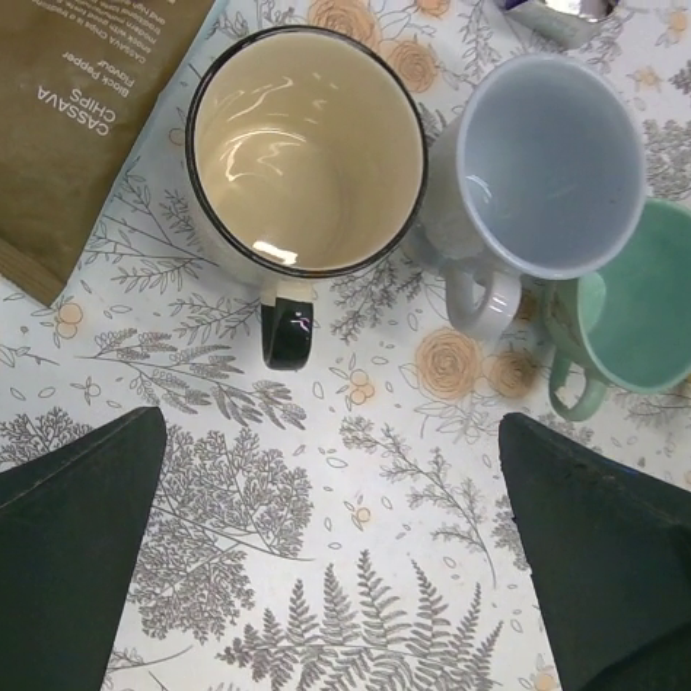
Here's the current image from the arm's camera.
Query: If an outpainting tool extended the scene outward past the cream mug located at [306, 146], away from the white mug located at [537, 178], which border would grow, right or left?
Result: Left
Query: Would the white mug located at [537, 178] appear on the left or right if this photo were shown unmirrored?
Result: Right
